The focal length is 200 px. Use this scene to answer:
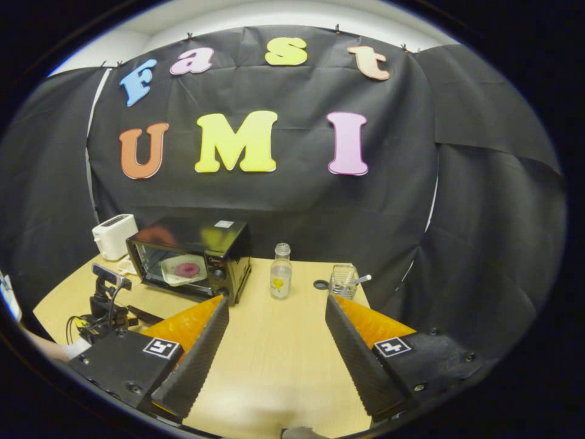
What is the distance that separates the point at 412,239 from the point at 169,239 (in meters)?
0.99

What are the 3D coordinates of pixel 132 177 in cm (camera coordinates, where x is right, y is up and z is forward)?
(-78.0, 24.6, 70.2)

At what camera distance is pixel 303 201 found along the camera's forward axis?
0.79m

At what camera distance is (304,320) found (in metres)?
0.46

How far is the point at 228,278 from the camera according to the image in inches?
17.82

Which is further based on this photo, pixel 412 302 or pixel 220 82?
pixel 412 302

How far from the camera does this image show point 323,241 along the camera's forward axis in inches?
33.16

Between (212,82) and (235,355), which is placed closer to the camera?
(235,355)

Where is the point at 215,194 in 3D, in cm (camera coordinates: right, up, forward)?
(-32.6, 12.5, 77.9)

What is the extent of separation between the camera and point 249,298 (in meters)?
0.53

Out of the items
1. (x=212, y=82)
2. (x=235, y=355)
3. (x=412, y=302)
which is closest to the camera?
(x=235, y=355)

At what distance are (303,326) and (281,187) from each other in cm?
57.5

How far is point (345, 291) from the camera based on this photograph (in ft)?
1.72

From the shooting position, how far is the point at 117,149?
0.64 meters

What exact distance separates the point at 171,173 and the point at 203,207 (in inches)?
9.11

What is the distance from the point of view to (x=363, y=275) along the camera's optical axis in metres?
0.90

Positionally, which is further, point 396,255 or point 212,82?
point 396,255

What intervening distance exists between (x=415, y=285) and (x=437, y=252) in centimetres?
23.7

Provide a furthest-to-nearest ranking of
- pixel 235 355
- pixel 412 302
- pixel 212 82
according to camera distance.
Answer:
pixel 412 302, pixel 212 82, pixel 235 355

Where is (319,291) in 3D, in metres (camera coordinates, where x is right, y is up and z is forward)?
(0.092, -0.264, 0.591)

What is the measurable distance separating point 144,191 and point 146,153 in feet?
0.69

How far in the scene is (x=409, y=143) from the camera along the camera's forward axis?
67.9 centimetres

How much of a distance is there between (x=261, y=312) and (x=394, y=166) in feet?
2.59
